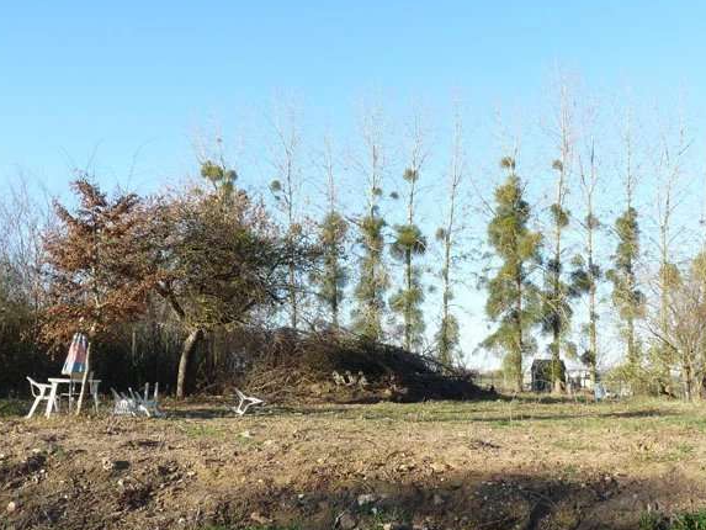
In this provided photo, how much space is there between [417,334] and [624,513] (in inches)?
1000

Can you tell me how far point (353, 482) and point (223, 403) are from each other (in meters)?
13.0

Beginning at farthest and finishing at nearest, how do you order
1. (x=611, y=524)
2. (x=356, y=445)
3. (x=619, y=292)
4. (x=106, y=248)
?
(x=619, y=292), (x=106, y=248), (x=356, y=445), (x=611, y=524)

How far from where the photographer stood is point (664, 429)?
11926 mm

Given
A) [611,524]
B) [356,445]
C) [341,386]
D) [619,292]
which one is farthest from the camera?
[619,292]

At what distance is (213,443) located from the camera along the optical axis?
31.2 feet

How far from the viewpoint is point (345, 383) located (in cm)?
2305

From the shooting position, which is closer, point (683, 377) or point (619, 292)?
point (683, 377)

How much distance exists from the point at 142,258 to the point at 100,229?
1.57 m

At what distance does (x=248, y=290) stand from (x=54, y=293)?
4523 millimetres

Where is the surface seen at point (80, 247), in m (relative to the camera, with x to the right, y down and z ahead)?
(-5.53, -0.35, 18.39)

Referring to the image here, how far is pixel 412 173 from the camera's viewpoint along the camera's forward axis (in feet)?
112

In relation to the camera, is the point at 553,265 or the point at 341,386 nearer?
the point at 341,386

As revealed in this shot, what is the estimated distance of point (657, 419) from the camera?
48.5 feet

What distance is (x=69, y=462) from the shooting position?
791 centimetres

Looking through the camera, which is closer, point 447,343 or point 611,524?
point 611,524

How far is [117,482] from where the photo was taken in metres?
7.51

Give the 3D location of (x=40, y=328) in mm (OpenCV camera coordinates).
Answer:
(-7544, 1544, 21799)

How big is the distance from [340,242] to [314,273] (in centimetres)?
718

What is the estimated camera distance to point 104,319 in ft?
60.9

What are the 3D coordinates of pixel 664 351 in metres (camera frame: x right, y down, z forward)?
(9.41, 2.62, 26.35)

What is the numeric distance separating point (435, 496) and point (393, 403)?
14474 mm

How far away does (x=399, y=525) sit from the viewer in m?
6.75
